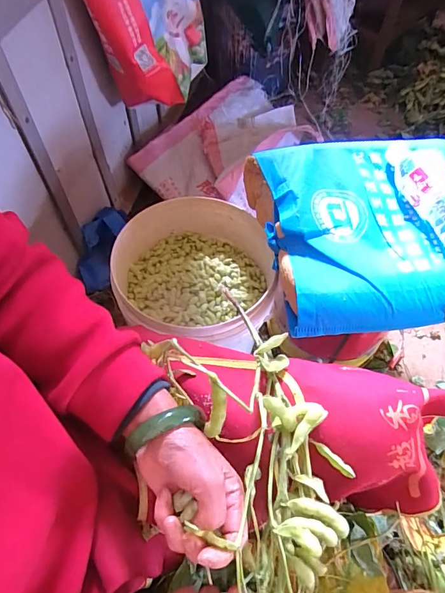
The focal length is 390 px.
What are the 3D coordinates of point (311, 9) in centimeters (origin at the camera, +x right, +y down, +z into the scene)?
(24.1, -73.9, 109.0)

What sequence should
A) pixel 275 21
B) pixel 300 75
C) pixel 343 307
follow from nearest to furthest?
pixel 343 307 → pixel 275 21 → pixel 300 75

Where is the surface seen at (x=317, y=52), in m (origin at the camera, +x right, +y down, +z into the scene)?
(0.289, -0.709, 1.217)

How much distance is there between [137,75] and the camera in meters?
0.790

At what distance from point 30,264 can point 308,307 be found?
0.329 m

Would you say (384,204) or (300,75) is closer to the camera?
(384,204)

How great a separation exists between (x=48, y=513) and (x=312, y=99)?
139.3cm

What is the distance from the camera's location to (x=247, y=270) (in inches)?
28.68

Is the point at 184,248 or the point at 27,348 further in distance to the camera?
the point at 184,248

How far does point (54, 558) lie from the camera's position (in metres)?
0.285

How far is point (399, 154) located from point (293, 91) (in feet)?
2.461

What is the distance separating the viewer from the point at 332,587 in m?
0.391

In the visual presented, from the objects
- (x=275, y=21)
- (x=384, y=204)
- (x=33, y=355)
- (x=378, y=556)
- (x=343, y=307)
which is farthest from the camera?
(x=275, y=21)

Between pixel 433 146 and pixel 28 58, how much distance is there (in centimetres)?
63.4

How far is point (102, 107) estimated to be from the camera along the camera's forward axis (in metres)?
0.859

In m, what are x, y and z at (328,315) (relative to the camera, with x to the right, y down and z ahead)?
(0.147, 0.030, 0.524)

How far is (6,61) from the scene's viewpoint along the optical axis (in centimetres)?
58.5

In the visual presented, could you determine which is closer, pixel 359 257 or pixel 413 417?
pixel 413 417

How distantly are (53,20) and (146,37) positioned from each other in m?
0.150

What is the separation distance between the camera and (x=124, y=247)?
674 mm

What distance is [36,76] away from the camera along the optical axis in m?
0.660

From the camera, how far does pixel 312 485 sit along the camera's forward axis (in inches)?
12.28

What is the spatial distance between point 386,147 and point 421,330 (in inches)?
18.48
